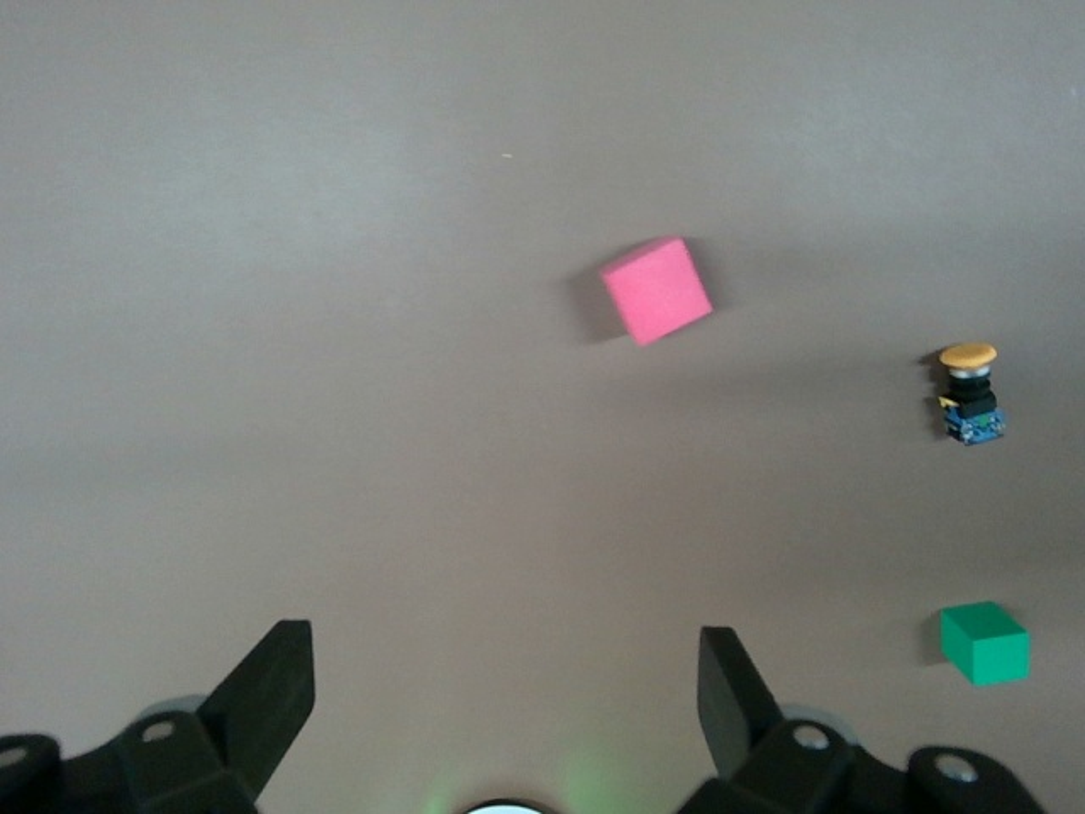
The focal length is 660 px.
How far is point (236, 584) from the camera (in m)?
0.612
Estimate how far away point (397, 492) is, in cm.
58.7
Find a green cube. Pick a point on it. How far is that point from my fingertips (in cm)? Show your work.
Where the fingertips would meet: at (506, 662), depth ≈ 16.4 cm
Green cube: at (985, 643), depth ≈ 58.1 cm
Ahead = object depth − fingertip depth = 58.1 − 16.4 = 41.7 cm
Right of the fingertips ≈ 40.1 cm
Down from the fingertips ≈ 14.2 cm
Total distance = √(ahead² + right² + down²) = √(41.7² + 40.1² + 14.2²) = 59.6 cm
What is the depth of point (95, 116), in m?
0.497
